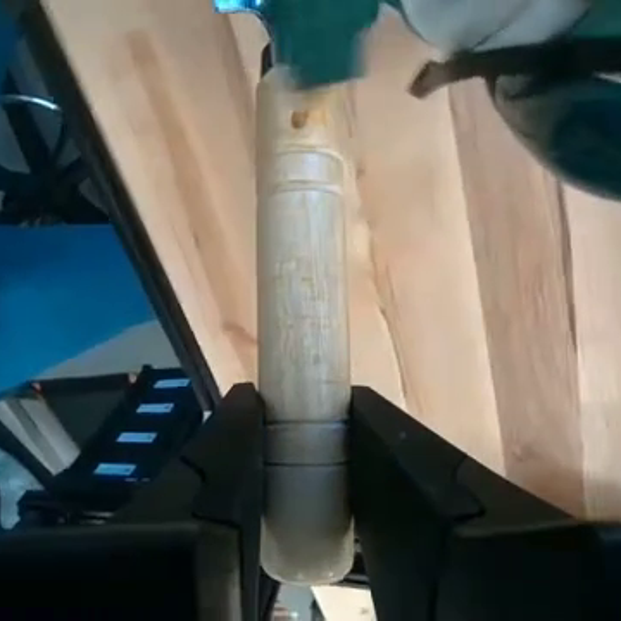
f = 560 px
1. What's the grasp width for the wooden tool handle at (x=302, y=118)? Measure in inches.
0.6 in
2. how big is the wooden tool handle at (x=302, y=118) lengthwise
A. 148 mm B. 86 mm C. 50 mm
B.
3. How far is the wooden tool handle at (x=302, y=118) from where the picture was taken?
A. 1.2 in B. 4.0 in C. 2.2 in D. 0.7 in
B.
